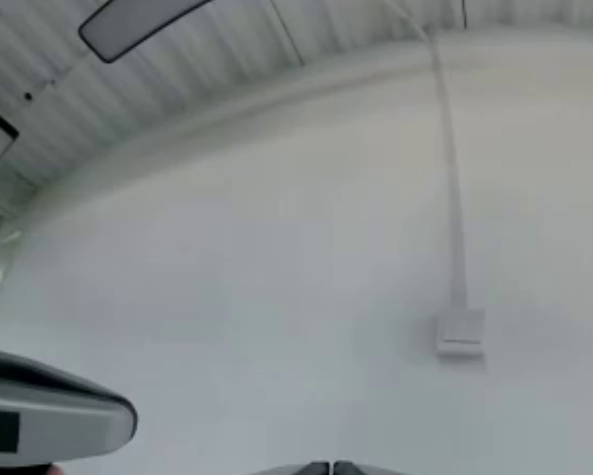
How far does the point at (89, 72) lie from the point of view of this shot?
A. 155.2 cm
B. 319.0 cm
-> A
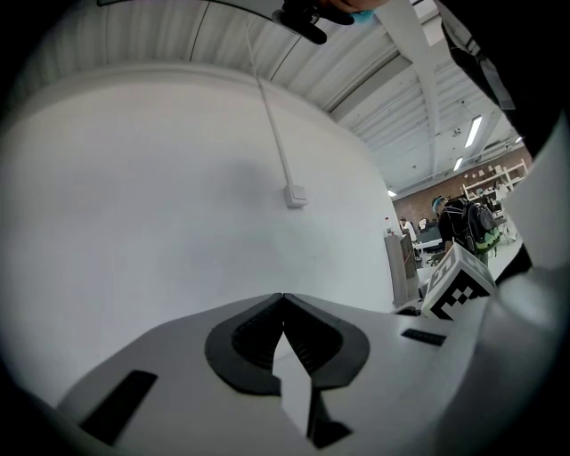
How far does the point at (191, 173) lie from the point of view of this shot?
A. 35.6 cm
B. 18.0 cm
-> A
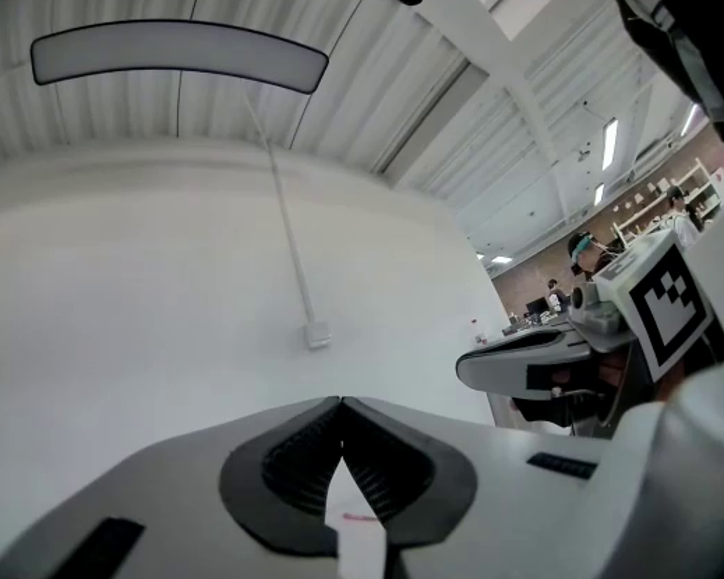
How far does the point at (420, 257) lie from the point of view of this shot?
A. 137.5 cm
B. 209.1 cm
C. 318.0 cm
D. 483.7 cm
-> A
